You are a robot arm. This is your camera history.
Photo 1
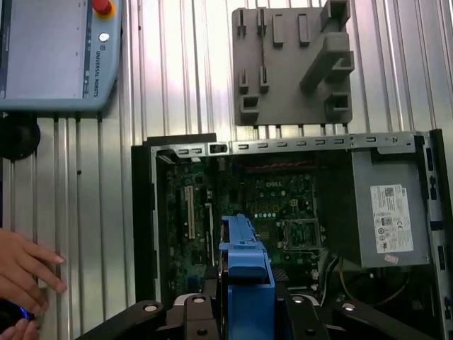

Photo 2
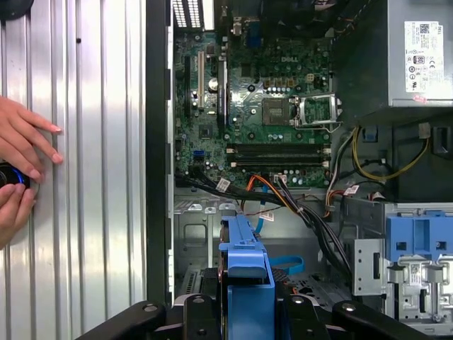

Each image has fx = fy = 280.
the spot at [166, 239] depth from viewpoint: 28.7 centimeters
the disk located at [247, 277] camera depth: 12.6 centimeters
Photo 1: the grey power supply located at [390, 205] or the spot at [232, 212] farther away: the spot at [232, 212]
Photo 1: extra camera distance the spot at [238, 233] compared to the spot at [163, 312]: 9.7 centimeters
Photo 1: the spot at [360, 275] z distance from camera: 46.8 centimeters
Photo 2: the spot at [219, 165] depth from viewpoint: 44.1 centimeters
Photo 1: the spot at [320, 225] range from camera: 44.9 centimeters
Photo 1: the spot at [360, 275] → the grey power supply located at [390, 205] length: 19.6 centimeters
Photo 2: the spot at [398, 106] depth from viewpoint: 30.5 centimeters
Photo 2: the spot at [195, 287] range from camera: 38.2 centimeters
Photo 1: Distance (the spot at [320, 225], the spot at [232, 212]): 14.3 centimeters
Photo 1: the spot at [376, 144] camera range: 32.2 centimeters
